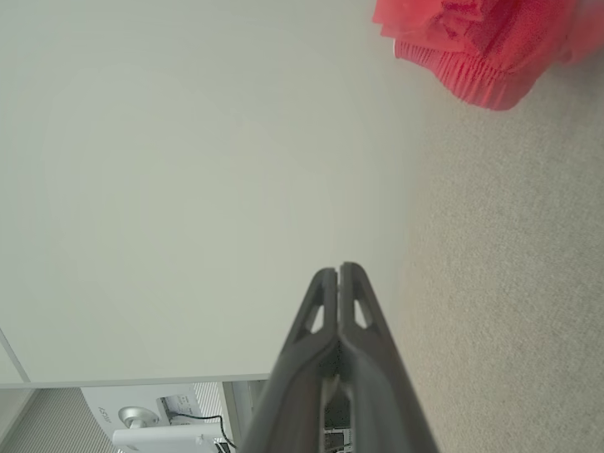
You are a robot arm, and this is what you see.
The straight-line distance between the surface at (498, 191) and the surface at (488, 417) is 0.16 m.
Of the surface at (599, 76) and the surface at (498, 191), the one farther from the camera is the surface at (498, 191).
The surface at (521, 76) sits 0.16 m from the camera.
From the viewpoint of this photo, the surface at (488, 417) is 0.27 m away.
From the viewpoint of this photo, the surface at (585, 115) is 0.18 m away.
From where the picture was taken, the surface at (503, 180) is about 0.24 m away.
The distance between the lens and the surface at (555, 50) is 0.15 m.
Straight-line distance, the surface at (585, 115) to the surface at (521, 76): 0.04 m.
